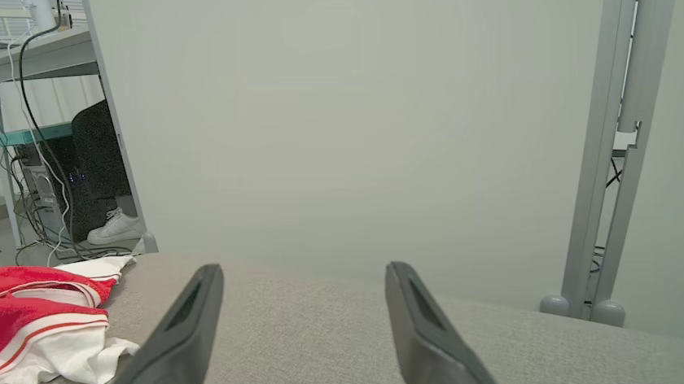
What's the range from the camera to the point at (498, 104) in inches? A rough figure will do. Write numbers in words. twenty-three inches
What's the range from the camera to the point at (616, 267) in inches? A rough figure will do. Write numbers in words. twenty-three inches
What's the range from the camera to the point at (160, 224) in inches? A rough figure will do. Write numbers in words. thirty-nine inches
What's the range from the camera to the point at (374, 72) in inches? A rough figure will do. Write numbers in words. twenty-five inches
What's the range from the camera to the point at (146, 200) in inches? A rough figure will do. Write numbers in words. thirty-nine inches
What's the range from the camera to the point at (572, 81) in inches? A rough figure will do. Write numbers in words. twenty-one inches
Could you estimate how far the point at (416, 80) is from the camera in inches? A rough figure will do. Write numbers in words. twenty-four inches
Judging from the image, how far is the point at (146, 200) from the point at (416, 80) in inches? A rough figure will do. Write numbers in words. twenty-nine inches
